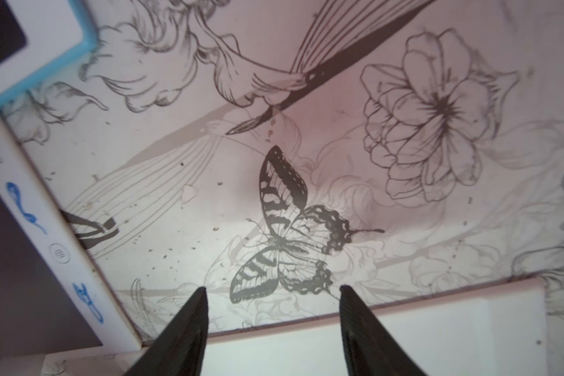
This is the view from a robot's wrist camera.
Is the tablet near (28, 30) on the gripper's right or left side?
Left.
State the up/down offset of the tablet near (28, 30) from the gripper's pointing line in the gripper frame.
Up 9.7 cm.
